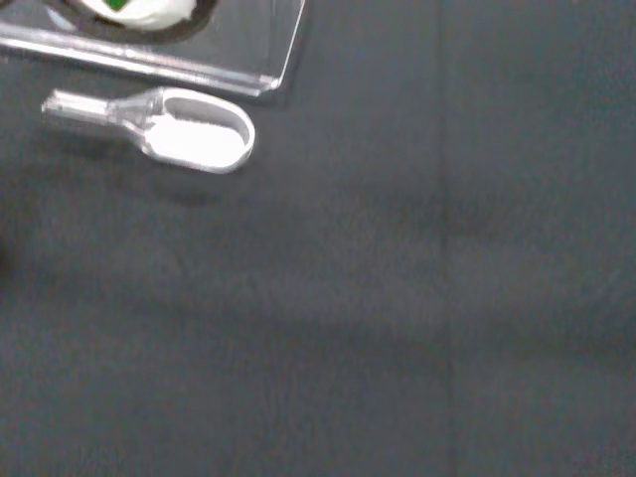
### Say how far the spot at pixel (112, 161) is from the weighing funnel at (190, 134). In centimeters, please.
roughly 3.9 cm

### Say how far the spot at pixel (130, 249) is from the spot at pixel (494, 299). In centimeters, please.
roughly 16.7 cm

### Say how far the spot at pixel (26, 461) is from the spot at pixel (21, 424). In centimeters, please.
roughly 1.4 cm

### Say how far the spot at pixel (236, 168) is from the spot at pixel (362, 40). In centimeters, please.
roughly 12.7 cm

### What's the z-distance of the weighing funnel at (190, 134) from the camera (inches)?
The camera is 11.9 in from the weighing funnel at (190, 134).

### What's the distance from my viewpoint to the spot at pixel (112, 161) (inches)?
Approximately 11.6 in.

